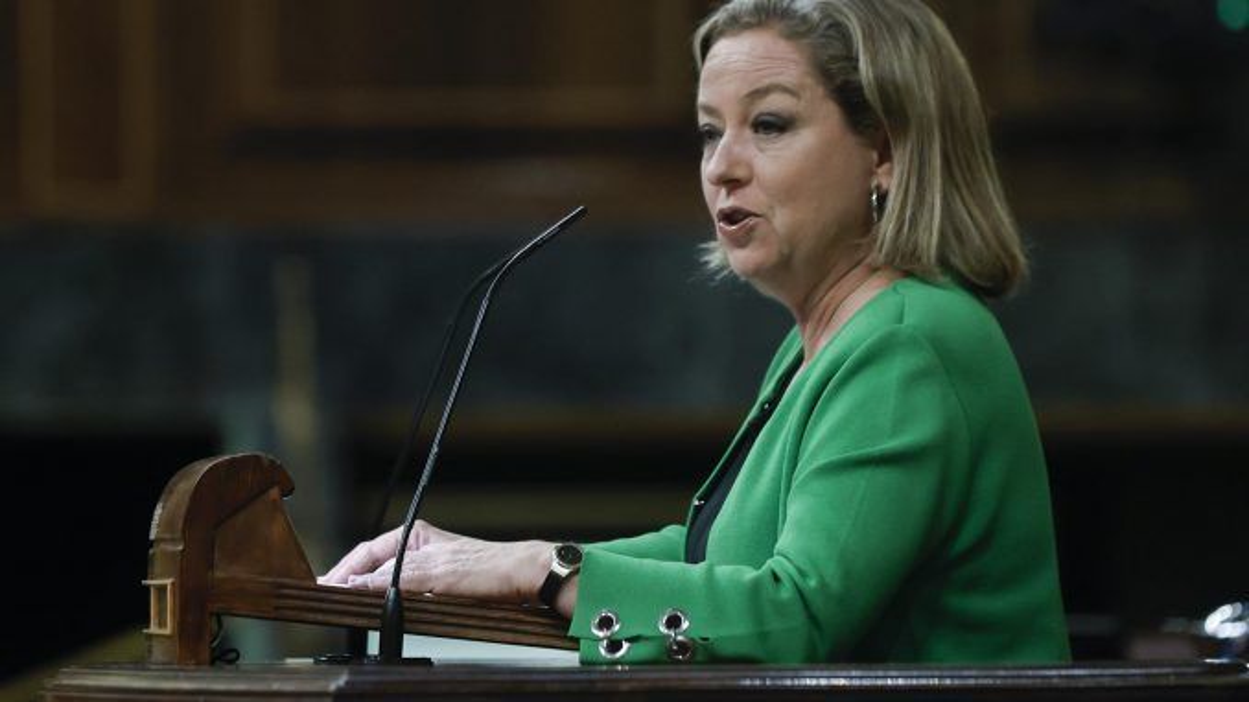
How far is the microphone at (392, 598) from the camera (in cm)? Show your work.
Opposite edges: (547, 228), (378, 662)
True size across the view ≈ 32.2 cm
Size in pixels = √((547 - 378)² + (662 - 228)²) = 466 px
Focal length ≈ 8940 px
Depth = focal length × true size / size in pixels = 8940 × 32.2 / 466 = 617.7 cm
